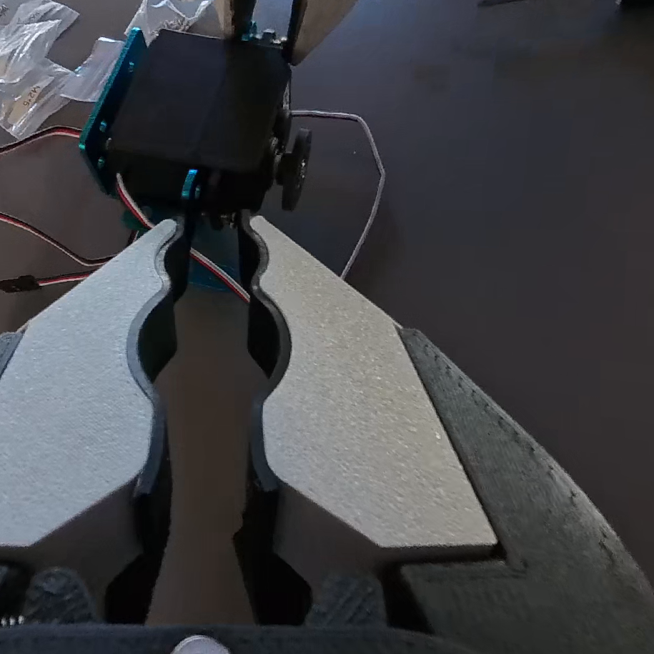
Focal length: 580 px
<question>For my depth test, please say which of the spot at pixel 418,108 and the blue metal bracket located at 114,110 is the farther object. Use a full sentence.</question>
<answer>From the camera's viewpoint, the farther of the spot at pixel 418,108 and the blue metal bracket located at 114,110 is the spot at pixel 418,108.</answer>
<question>For my depth test, please say which of the dark table located at 572,329 and the spot at pixel 315,454 is the farther object. Use a full sentence.</question>
<answer>From the camera's viewpoint, the farther of the dark table located at 572,329 and the spot at pixel 315,454 is the dark table located at 572,329.</answer>
<question>For my depth test, please say which of the spot at pixel 421,129 and the spot at pixel 151,96 is the farther object. Use a full sentence.</question>
<answer>From the camera's viewpoint, the farther of the spot at pixel 421,129 and the spot at pixel 151,96 is the spot at pixel 421,129.</answer>
<question>For my depth test, please say which of the spot at pixel 359,381 and the spot at pixel 567,361 is the farther object. Use a full sentence.</question>
<answer>From the camera's viewpoint, the farther of the spot at pixel 359,381 and the spot at pixel 567,361 is the spot at pixel 567,361.</answer>
<question>How far away from the viewer does the spot at pixel 143,219 sit, in inches? Use a full sentence.</question>
<answer>The camera sees the spot at pixel 143,219 at a depth of 5.7 inches.</answer>
<question>Using depth, how far is the blue metal bracket located at 114,110 from the dark table located at 572,329, in inches? Use a full sentence.</question>
<answer>The blue metal bracket located at 114,110 and the dark table located at 572,329 sit about 5.1 inches from each other.</answer>
